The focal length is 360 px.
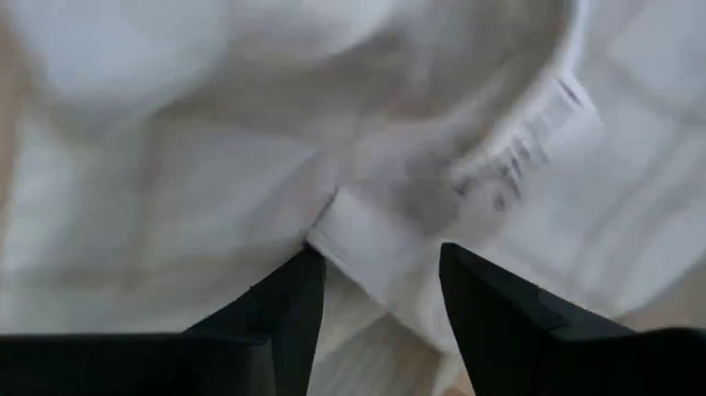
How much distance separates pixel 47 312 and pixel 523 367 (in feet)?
0.407

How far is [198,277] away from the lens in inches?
4.58

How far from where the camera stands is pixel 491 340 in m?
0.075

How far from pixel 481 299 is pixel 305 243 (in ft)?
0.213

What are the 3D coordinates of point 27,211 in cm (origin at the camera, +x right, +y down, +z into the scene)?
(-8.9, 0.4, 9.6)

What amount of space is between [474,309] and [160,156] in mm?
100

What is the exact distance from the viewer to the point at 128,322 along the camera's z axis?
11.1cm

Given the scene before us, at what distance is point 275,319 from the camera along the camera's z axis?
6.1cm

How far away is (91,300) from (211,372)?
9.7 centimetres

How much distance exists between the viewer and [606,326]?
0.060m

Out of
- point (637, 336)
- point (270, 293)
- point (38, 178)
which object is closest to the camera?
point (637, 336)

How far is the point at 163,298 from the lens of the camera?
11.4 cm

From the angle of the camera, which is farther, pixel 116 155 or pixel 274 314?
pixel 116 155

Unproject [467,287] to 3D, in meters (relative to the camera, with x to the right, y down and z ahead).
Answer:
(0.027, 0.021, 0.085)

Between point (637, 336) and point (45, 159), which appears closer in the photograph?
point (637, 336)

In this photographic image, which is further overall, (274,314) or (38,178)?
(38,178)

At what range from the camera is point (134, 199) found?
109 millimetres

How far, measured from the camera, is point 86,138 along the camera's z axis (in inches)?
3.95

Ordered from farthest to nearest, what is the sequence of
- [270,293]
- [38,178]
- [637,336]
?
1. [38,178]
2. [270,293]
3. [637,336]

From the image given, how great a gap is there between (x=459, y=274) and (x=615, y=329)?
0.114ft

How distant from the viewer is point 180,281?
11.5 centimetres

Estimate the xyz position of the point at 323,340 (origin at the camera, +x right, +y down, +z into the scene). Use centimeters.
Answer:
(-1.2, 5.6, 14.0)

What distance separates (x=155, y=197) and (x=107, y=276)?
0.027 metres
